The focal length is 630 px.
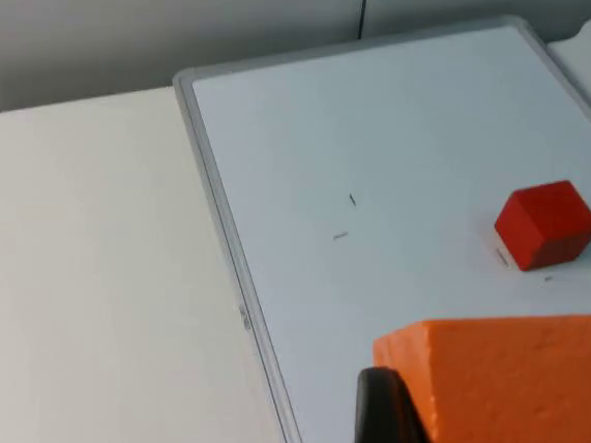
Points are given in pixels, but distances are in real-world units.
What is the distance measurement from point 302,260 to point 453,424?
0.415 meters

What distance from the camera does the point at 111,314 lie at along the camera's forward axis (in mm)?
487

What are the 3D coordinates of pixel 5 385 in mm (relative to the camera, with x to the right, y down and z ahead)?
(-204, 116, 451)

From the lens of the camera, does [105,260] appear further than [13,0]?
No

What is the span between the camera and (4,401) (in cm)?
44.4

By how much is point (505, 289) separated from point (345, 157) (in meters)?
0.183

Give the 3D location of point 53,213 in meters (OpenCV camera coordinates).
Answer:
(-0.205, -0.006, 0.543)

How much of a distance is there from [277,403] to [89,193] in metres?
0.253

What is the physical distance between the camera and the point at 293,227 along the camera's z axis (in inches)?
21.03

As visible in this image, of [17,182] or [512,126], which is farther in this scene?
[512,126]

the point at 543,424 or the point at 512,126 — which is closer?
the point at 543,424

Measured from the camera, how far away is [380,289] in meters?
0.500

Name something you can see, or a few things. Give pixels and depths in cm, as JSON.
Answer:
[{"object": "orange foam cube", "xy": [526, 387], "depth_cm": 10.1}]

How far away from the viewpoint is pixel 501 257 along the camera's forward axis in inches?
20.55

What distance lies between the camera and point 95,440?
0.430 m

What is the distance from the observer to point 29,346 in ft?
1.540

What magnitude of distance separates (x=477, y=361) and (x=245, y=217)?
17.43 inches

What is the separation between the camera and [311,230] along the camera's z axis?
533 mm
